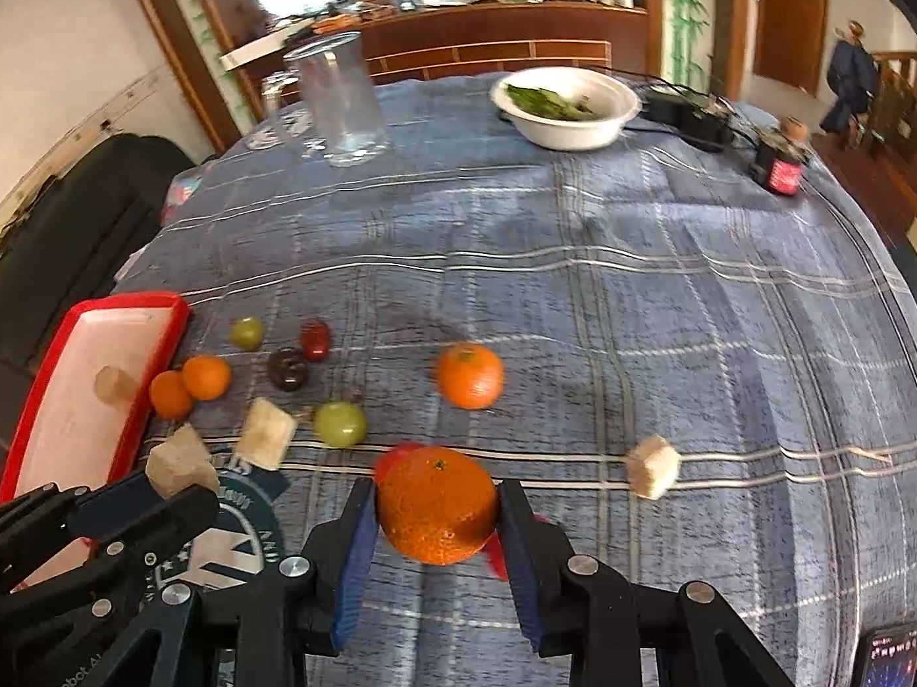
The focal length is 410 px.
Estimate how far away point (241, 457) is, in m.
0.221
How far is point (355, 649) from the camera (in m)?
0.165
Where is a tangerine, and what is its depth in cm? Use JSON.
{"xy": [206, 374], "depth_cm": 24.8}
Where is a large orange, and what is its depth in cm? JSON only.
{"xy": [436, 501], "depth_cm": 10.4}
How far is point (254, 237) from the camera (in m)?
0.329
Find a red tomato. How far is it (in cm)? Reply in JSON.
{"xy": [316, 338], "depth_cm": 25.4}
